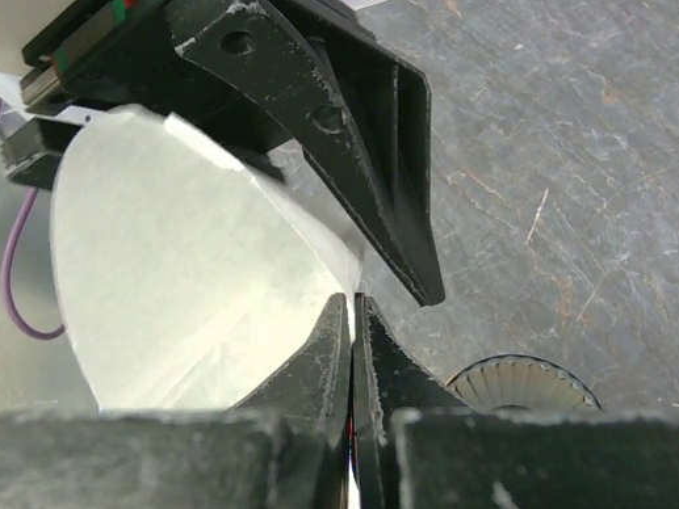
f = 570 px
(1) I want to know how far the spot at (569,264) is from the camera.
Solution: Estimated at 0.532 m.
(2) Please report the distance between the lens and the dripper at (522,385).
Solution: Looks like 0.357 m.
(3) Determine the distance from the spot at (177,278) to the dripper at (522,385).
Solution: Somewhere around 0.267 m.
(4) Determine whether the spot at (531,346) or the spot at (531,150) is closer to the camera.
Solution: the spot at (531,346)
